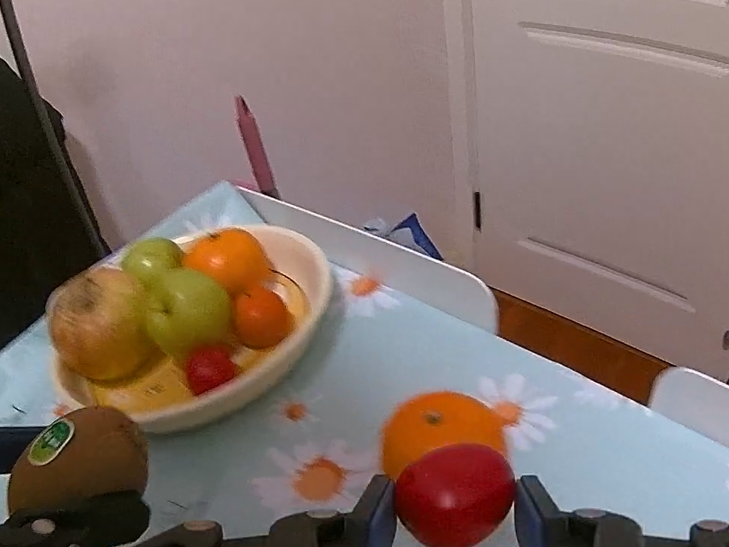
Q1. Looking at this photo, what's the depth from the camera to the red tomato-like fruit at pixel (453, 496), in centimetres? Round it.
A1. about 13 cm

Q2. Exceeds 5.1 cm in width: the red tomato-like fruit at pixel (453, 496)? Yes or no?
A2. no

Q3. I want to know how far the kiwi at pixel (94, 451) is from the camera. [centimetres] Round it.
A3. about 16 cm

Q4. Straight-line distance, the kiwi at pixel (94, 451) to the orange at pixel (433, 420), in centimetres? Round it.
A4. about 14 cm

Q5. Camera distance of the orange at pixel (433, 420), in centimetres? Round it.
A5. about 24 cm

